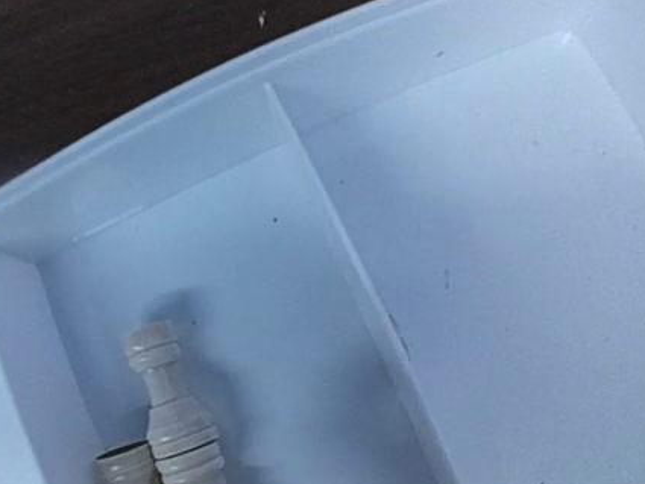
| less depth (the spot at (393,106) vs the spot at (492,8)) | The spot at (492,8) |
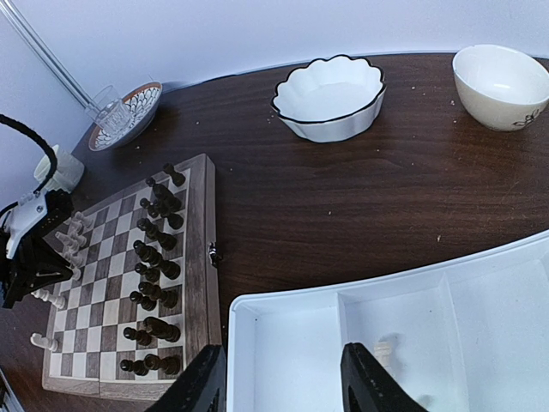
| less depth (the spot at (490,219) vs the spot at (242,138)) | The spot at (490,219) |
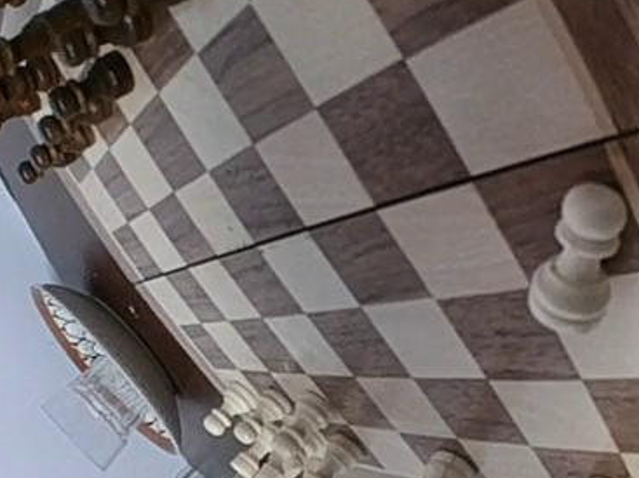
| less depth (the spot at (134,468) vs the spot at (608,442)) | The spot at (608,442) |
